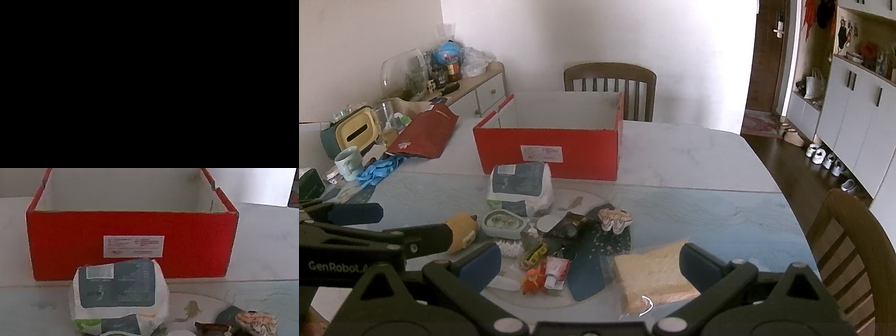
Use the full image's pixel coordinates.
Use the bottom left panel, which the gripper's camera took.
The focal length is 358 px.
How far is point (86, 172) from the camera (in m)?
0.60
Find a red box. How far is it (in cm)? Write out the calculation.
Position in the image: (131, 243)
Endpoints: (26, 221), (237, 216)
Size in pixels = sqrt((237 - 26)^2 + (221 - 216)^2) = 211 px
Physical size ≈ 27.8 cm
Distance = focal length * physical size / size in pixels = 358 * 27.8 / 211 = 47.2 cm
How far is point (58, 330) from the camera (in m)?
0.41
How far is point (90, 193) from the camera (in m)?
0.62
